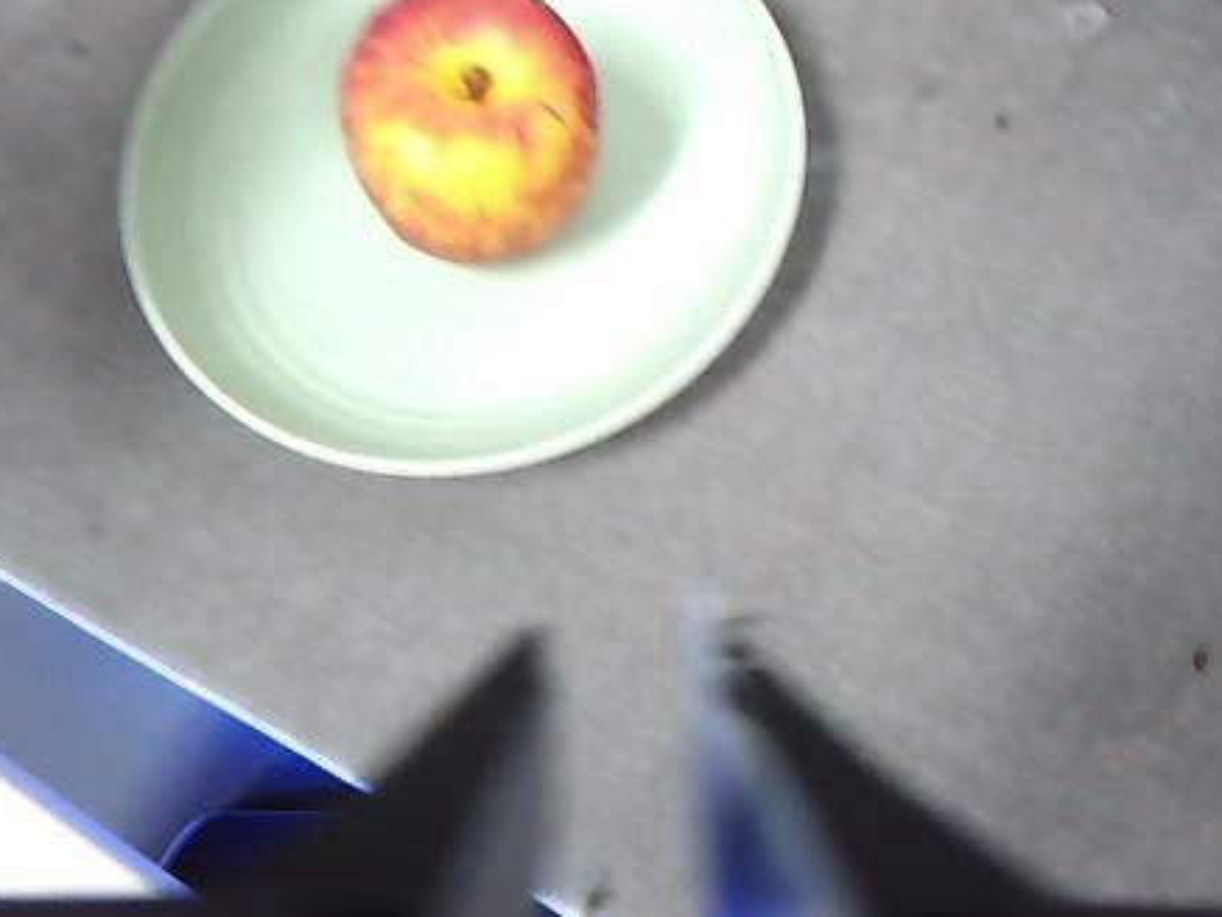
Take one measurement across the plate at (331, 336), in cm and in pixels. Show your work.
Physical span ≈ 19.9 cm
Edges: (121, 167), (803, 167)
Span in the image = 803 - 121 = 682 px
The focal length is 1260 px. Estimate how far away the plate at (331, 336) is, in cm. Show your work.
Distance from the camera = focal length · physical span / span in the image = 1260 · 19.9 / 682 = 36.8 cm
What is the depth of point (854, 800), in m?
0.093
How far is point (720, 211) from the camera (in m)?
0.378
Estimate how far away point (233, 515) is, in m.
0.361
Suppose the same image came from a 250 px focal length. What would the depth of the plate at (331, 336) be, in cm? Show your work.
Distance from the camera = focal length · physical span / span in the image = 250 · 19.9 / 682 = 7.3 cm
